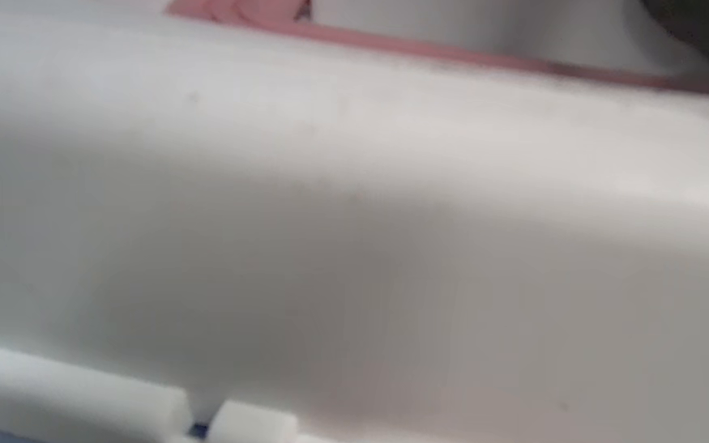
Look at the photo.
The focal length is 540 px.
- How much distance separates the camera from the white lid seen at <420, 237> in m? Return JSON.
- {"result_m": 0.061}
- the surface at <284, 415> vs the surface at <132, 4>, which is further away
Return JSON.
- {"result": "surface at <132, 4>"}
- Give the depth of the surface at <506, 84> relative to the camera. Answer in m. Return JSON.
- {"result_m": 0.063}
- Check: the surface at <226, 279> nearer than 0.2m to camera? Return JSON.
- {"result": true}
- Judge whether the surface at <514, 359> lies more than 0.1m away from the camera. Return JSON.
- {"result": false}
- I need to know if the surface at <588, 289> is closer than 0.14m to the camera. Return JSON.
- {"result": true}
- In this picture, how far from the camera is the surface at <463, 160> in m? Return JSON.
- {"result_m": 0.058}
